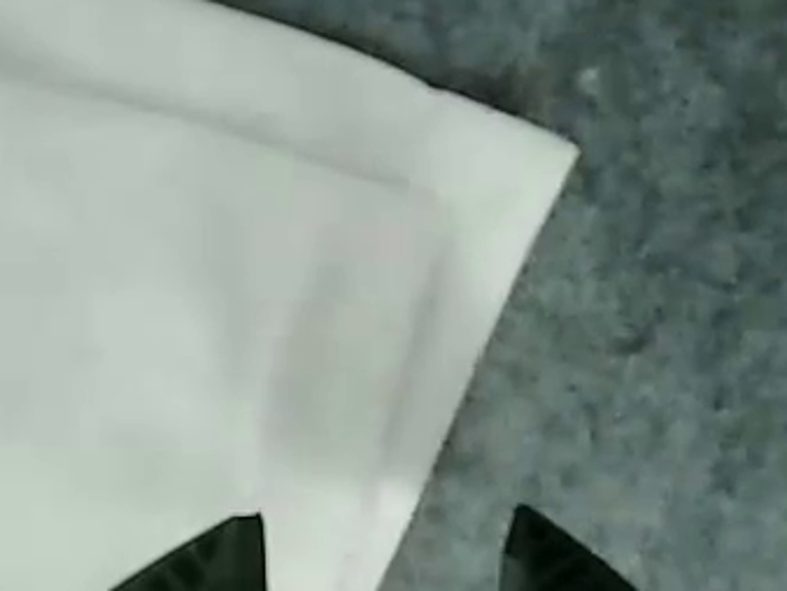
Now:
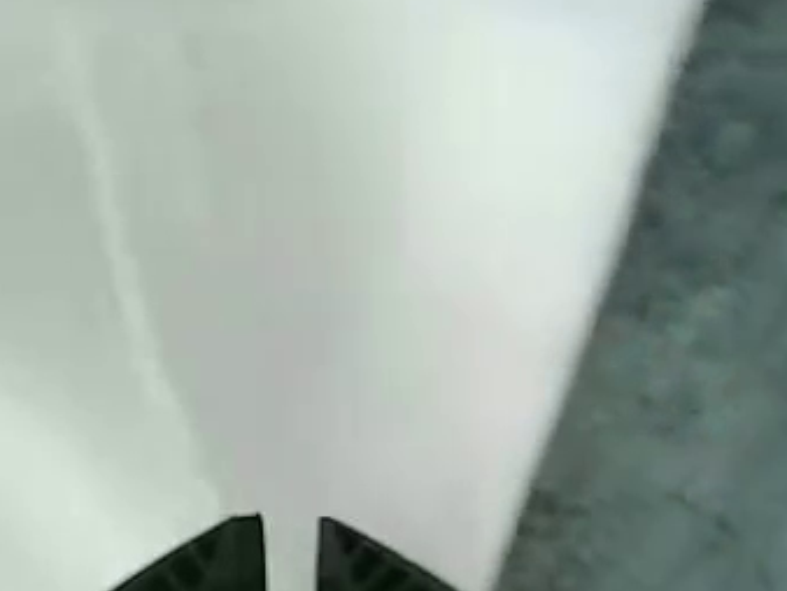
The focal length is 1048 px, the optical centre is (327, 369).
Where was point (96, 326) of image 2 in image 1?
out of view
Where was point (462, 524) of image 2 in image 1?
out of view
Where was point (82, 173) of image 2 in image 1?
out of view
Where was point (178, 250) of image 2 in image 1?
out of view
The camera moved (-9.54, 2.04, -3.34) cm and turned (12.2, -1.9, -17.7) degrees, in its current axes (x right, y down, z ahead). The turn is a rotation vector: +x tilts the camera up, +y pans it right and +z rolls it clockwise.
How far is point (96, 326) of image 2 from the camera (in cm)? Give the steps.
Match in image 1: out of view, so can't triangulate
Depth ≈ 16.4 cm
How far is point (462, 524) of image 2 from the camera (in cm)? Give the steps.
Match in image 1: out of view, so can't triangulate
Depth ≈ 17.2 cm
